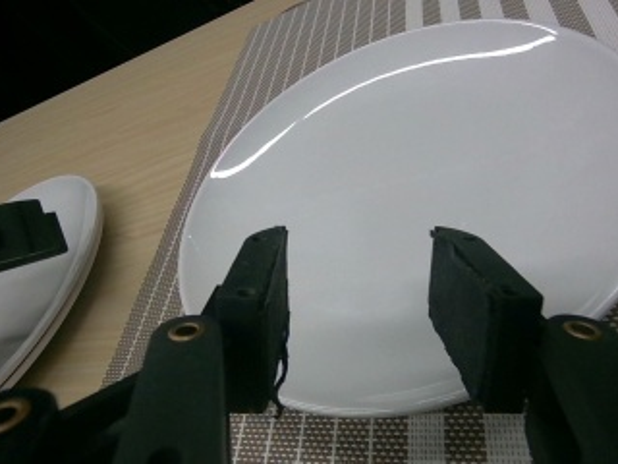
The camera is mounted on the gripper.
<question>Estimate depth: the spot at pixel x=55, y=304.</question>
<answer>8.9in</answer>
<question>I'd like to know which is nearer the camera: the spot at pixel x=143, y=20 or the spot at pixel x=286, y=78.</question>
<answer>the spot at pixel x=286, y=78</answer>
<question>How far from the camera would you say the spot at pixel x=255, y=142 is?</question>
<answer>9.6in</answer>
